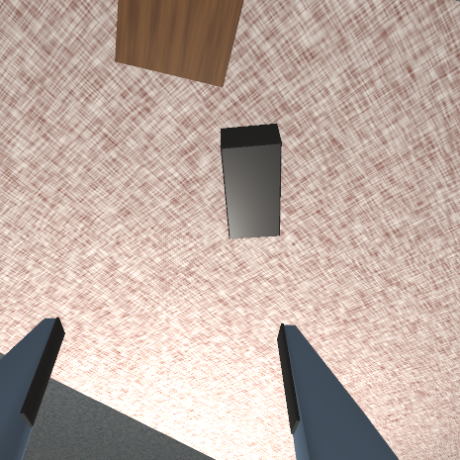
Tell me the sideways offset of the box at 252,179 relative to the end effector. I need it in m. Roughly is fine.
Best guess: 0.04m to the right.

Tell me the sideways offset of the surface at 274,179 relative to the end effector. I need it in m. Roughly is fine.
Best guess: 0.05m to the right.

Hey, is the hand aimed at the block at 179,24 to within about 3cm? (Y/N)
N

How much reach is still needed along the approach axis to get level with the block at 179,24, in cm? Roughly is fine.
Approx. 10cm.

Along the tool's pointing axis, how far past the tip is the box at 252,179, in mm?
The box at 252,179 is 118mm ahead.

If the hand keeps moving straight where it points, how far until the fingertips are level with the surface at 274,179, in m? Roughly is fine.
Still 0.12m.

